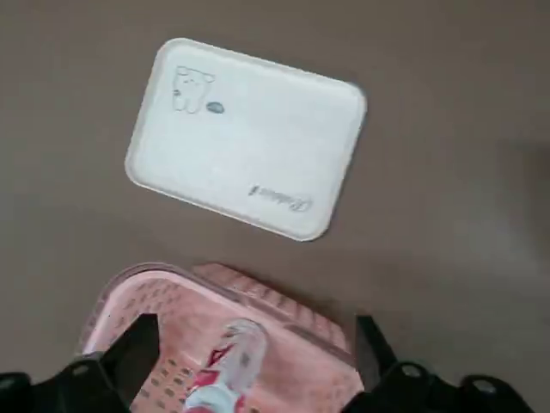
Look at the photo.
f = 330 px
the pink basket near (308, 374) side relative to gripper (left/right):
right
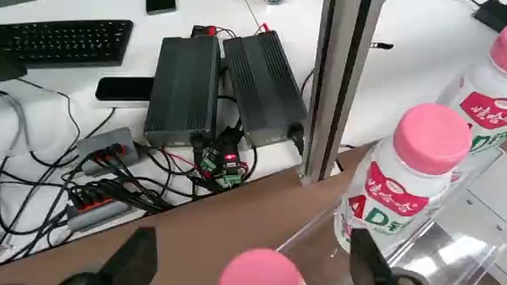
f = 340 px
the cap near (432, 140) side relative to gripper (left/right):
right
